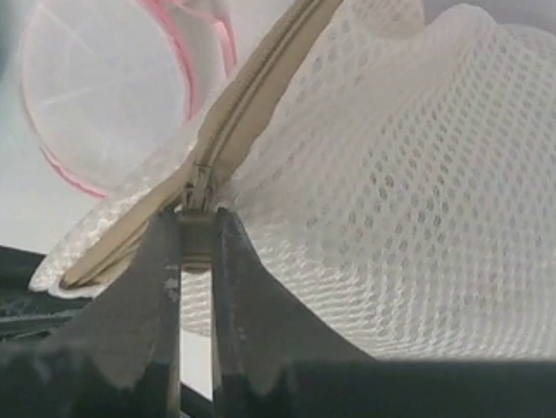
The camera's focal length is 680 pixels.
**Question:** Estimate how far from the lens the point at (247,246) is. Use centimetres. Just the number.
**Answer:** 11.9

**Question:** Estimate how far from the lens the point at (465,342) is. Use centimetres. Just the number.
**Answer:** 20.9

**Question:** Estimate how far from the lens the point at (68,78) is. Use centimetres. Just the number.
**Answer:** 45.2

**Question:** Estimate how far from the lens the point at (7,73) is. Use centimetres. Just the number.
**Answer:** 49.9

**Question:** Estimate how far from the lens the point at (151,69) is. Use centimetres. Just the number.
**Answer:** 41.1

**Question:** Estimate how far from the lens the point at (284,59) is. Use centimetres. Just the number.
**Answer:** 14.7

